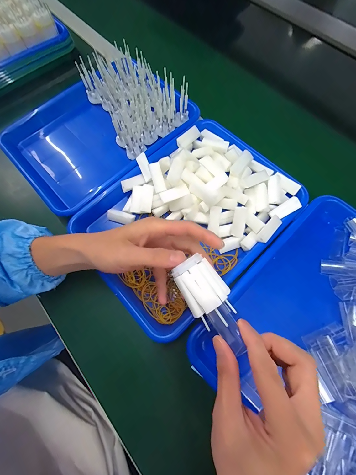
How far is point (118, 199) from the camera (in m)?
0.309
